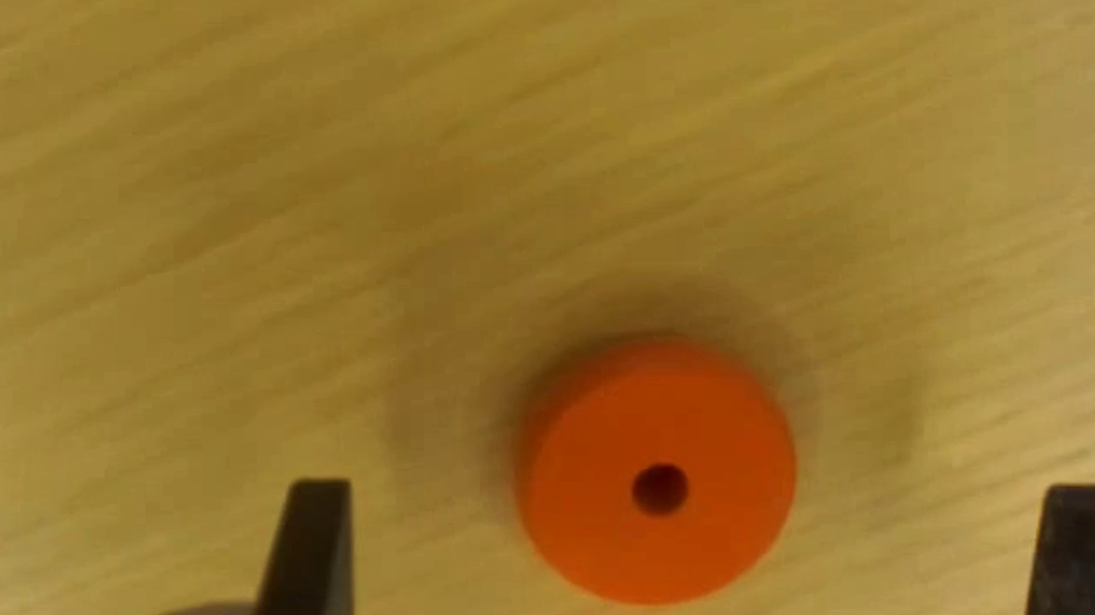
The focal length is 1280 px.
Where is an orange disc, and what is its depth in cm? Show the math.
Position in the image: (659, 535)
Endpoints: (515, 469), (795, 469)
Apparent span = 795 - 515 = 280 px
Actual span: about 3.6 cm
Distance from the camera = focal length * actual span / apparent span = 1280 * 3.6 / 280 = 16.5 cm
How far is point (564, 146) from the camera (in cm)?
15.8
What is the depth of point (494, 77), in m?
0.155
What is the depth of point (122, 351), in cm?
16.7
